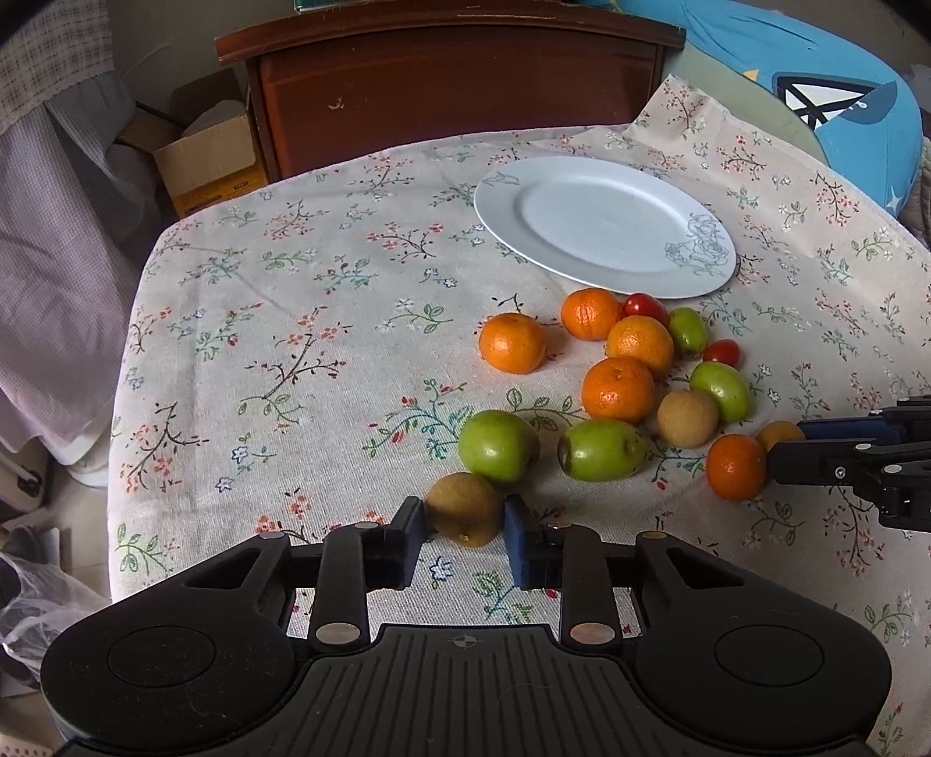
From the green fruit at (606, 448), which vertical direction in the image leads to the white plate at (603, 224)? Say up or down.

up

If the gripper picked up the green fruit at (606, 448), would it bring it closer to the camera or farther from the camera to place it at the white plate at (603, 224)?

farther

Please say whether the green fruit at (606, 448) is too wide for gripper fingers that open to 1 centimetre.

yes

